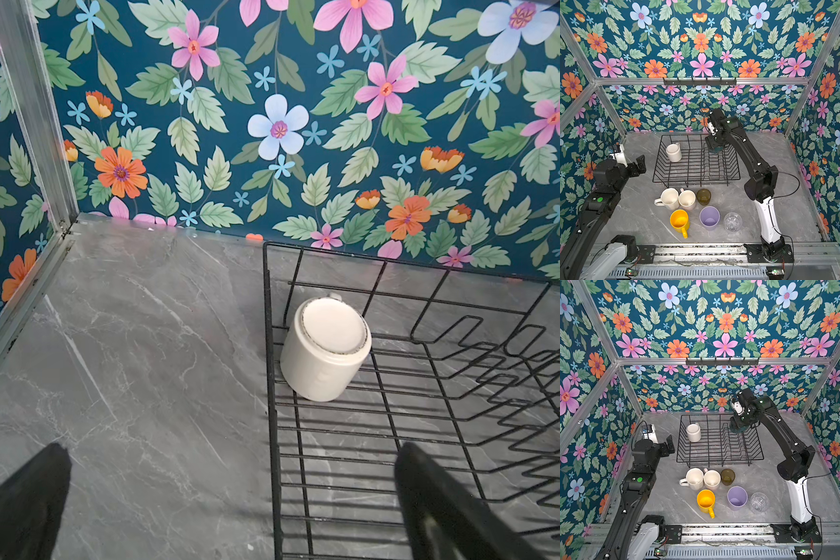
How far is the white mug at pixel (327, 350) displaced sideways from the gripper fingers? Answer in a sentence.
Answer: Laterally, the white mug at pixel (327, 350) lies away from the gripper tips by 9.2 centimeters right.
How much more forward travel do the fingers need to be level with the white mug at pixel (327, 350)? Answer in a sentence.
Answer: Projected onto the approach axis, the distance from the fingertips to the white mug at pixel (327, 350) comes to 20.3 centimeters.
